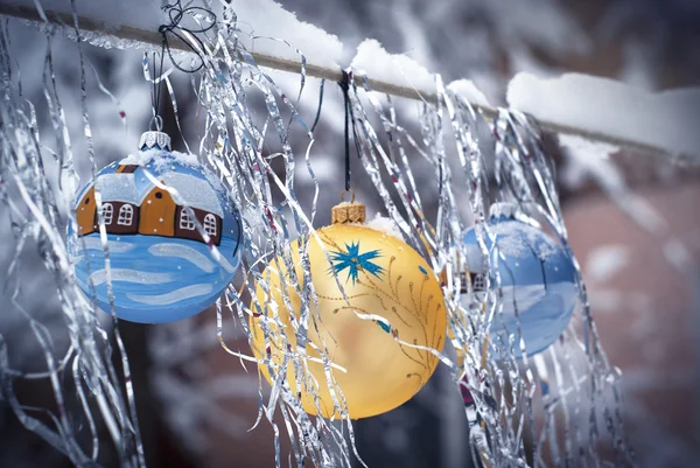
Checking: how far is the blue christmas ornament with snowy landscape at pixel (156, 235) from my camera right now?
(A) 314 mm (B) 469 mm (C) 210 mm
Answer:
B
Can you tell how far the yellow christmas ornament at pixel (357, 319) is from the camera?
(A) 1552 mm (B) 883 mm (C) 286 mm (D) 503 mm
Answer:
D
what depth is point (215, 283) at
(A) 756 mm (B) 490 mm
Answer:
B
Distance of point (147, 294) relative to the blue christmas ornament with snowy landscape at pixel (156, 235)?
Answer:
25 mm
What's the depth of point (147, 294) in this frame?
(A) 474 mm (B) 1510 mm (C) 846 mm
Answer:
A
How far away from the viewer does point (307, 379) sit?
(A) 497 mm (B) 260 mm (C) 136 mm
Answer:
A
